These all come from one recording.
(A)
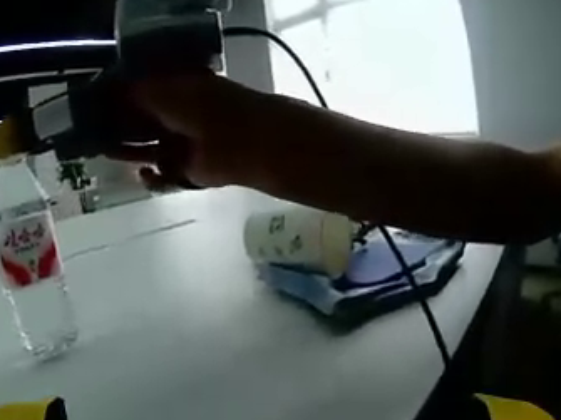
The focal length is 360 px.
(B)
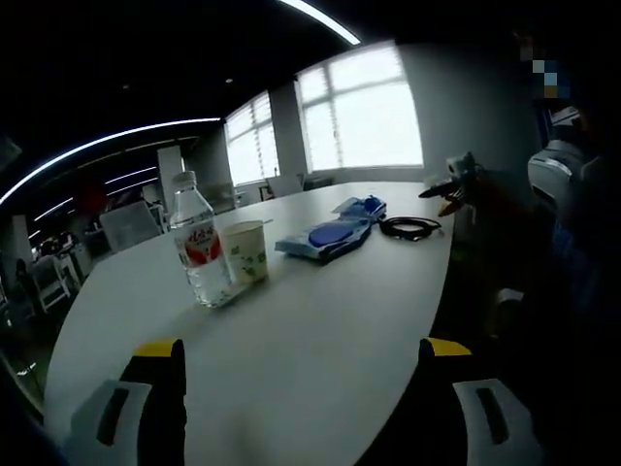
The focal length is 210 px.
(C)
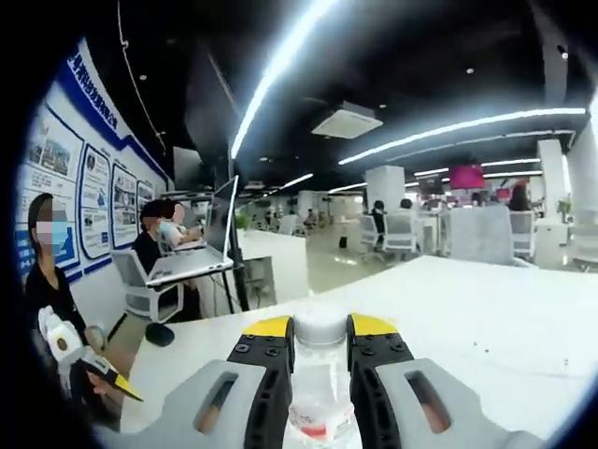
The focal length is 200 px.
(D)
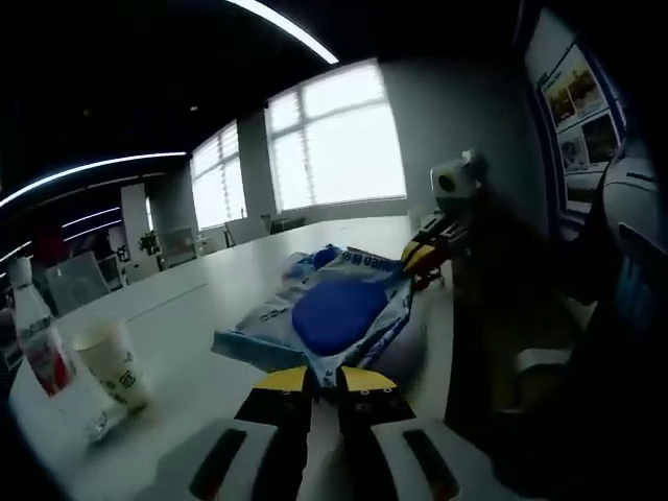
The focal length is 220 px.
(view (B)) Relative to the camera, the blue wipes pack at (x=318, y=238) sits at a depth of 40.7 centimetres.
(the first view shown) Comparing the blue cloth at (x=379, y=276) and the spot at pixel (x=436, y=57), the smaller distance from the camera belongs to the blue cloth at (x=379, y=276).
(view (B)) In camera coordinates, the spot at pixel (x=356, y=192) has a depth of 113.9 centimetres.
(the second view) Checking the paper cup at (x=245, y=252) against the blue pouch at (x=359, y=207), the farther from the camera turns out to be the blue pouch.
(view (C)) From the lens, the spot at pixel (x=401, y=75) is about 192.3 centimetres away.
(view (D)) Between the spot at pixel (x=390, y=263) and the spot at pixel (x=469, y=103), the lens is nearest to the spot at pixel (x=390, y=263).
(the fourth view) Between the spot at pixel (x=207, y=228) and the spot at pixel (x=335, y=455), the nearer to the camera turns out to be the spot at pixel (x=335, y=455).
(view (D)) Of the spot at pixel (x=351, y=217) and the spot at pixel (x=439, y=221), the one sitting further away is the spot at pixel (x=351, y=217).
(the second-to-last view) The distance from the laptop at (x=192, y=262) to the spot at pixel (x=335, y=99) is 307.7 centimetres.
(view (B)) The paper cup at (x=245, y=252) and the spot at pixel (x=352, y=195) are 90.1 centimetres apart.
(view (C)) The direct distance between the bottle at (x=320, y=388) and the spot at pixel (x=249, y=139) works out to 436.4 centimetres.
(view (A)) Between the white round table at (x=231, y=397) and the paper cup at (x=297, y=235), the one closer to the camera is the white round table.
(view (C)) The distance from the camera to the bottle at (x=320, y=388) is 23.0 centimetres.
